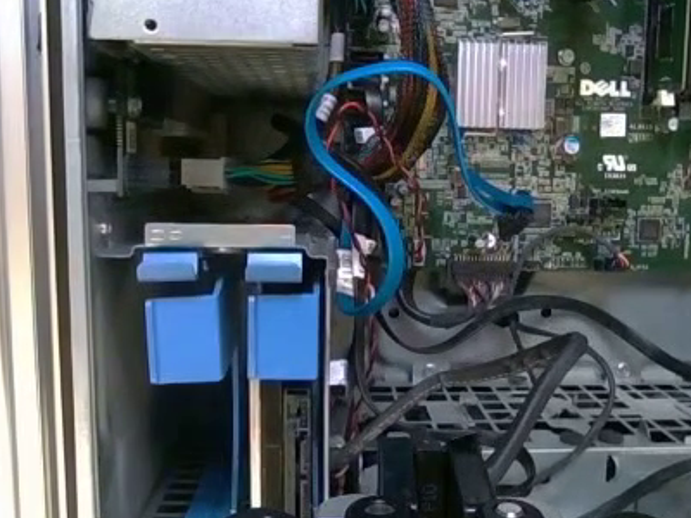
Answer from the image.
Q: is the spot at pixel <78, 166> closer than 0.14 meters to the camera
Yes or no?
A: No.
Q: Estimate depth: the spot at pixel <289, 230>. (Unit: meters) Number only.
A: 0.204
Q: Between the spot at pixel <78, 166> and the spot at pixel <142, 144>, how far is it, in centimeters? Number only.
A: 3.9
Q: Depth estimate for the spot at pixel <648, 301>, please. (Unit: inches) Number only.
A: 14.3
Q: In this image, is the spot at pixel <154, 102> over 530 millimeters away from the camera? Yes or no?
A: No.
